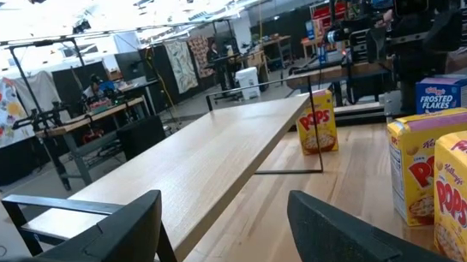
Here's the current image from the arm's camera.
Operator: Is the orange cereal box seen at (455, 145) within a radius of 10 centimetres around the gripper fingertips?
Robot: No.
